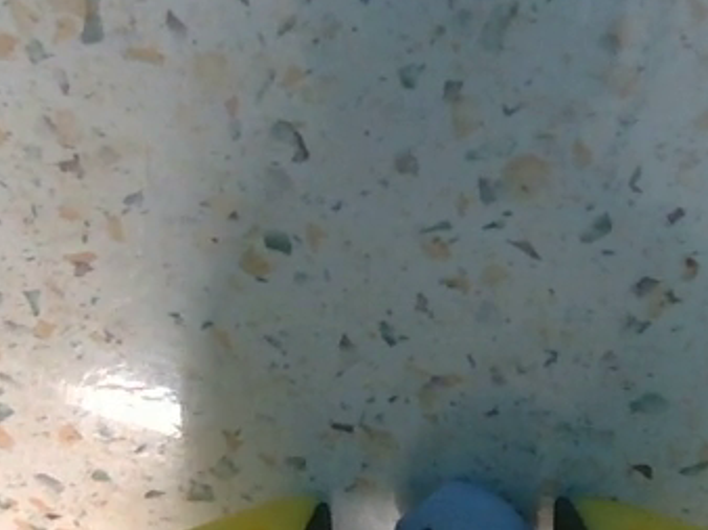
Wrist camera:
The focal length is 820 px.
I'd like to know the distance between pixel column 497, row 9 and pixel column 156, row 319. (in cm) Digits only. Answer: 4.7
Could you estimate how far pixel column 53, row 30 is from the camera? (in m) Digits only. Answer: 0.080
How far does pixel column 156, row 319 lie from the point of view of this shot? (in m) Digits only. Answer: 0.089
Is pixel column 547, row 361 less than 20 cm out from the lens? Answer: Yes.
